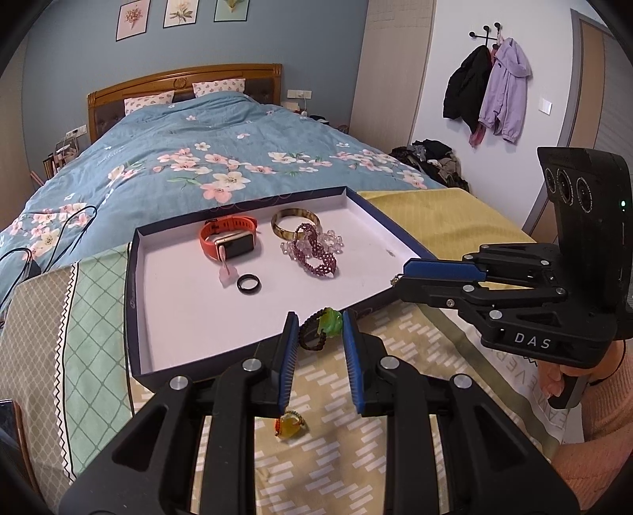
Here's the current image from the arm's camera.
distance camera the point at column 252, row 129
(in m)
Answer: 1.077 m
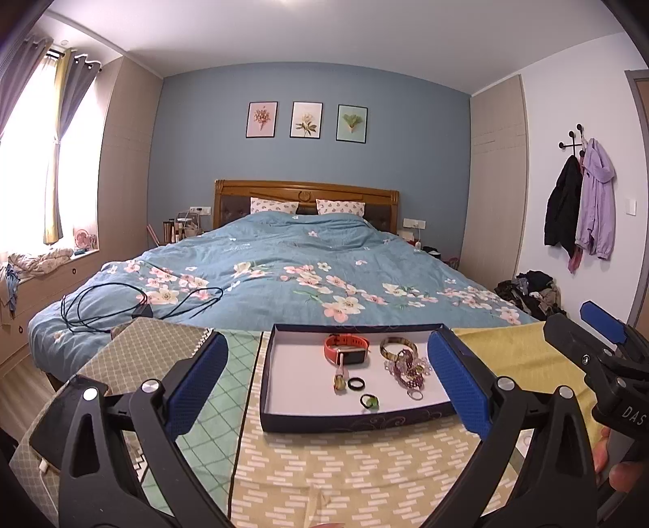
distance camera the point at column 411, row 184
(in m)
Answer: 2.392 m
